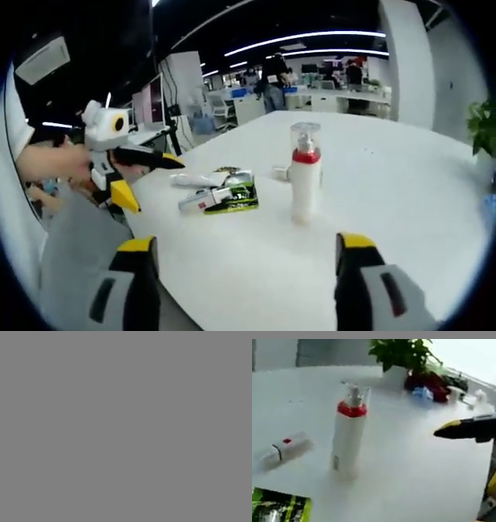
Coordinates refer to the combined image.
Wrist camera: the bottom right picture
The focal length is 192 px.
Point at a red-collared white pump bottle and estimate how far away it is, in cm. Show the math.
Position in the image: (348, 428)
Endpoints: (334, 427), (362, 433)
Size in pixels = sqrt((362 - 334)**2 + (433 - 427)**2) = 29 px
Real size ~ 4.3 cm
Distance = focal length * real size / size in pixels = 192 * 4.3 / 29 = 28.5 cm
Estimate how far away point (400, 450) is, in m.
0.449
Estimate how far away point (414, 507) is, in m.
0.300
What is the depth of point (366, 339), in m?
2.443
